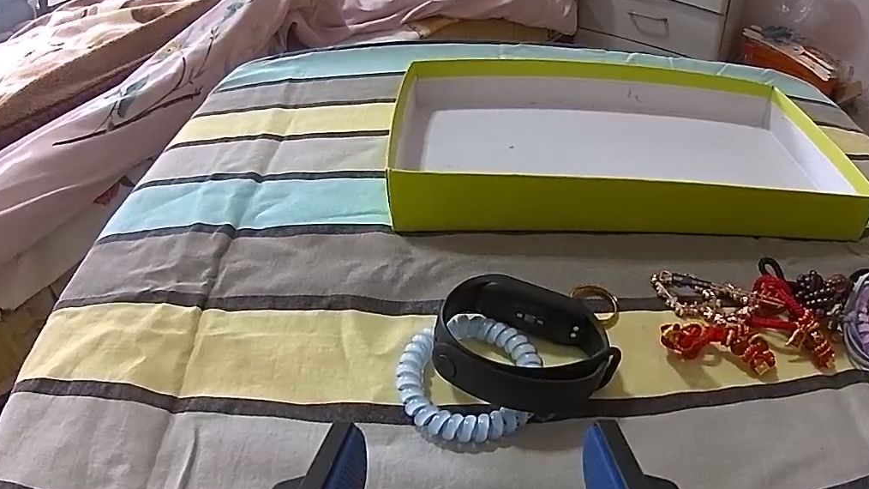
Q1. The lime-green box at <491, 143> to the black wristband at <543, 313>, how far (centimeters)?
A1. 14.8cm

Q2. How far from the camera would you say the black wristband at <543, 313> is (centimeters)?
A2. 20.2cm

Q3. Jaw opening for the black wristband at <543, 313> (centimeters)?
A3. 6.6cm

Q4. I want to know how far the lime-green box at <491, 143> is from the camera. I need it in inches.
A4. 12.2in

